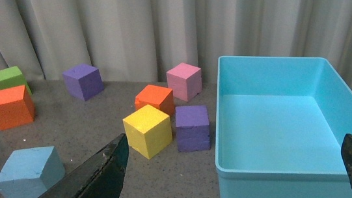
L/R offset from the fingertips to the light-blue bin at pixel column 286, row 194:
9.2 centimeters to the right
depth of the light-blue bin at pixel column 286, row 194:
33.0 centimeters
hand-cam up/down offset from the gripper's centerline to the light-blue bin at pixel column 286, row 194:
22.0 centimeters down
